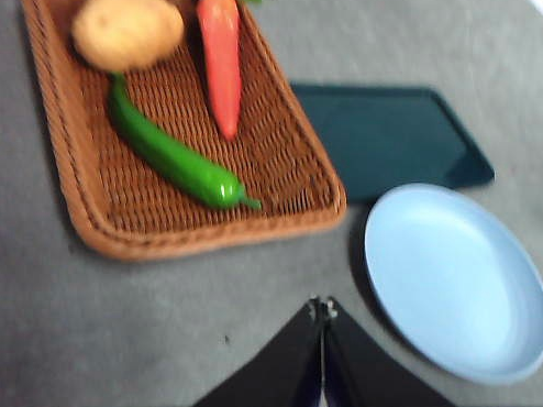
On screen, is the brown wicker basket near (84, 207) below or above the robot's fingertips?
above
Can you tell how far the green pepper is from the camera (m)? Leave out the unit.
0.369
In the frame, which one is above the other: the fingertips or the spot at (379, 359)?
the fingertips
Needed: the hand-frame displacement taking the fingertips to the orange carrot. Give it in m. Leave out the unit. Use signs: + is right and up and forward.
[-0.091, +0.043, +0.353]
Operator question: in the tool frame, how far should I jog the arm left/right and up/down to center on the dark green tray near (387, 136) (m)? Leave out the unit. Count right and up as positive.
[+0.072, -0.043]
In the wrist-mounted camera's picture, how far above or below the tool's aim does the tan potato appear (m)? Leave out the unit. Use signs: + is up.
+0.070
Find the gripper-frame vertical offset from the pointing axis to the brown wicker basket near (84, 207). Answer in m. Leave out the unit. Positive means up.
-0.026
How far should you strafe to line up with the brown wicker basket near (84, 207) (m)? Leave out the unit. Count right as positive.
-0.136
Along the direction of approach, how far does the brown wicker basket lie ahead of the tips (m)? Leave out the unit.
0.154
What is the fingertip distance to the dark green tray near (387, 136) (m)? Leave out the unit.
0.440
